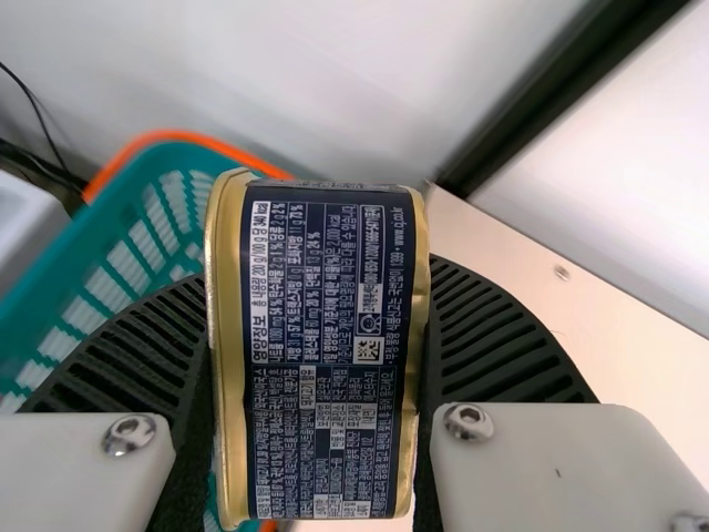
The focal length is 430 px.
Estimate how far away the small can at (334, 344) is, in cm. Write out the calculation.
Real size: about 4.8 cm
Edge pixels: (212, 350), (422, 340)
Apparent size = sqrt((422 - 212)^2 + (350 - 340)^2) = 210 px
Depth = focal length * real size / apparent size = 430 * 4.8 / 210 = 9.8 cm
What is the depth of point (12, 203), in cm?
54.9
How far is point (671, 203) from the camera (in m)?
0.44
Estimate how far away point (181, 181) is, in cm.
50.1
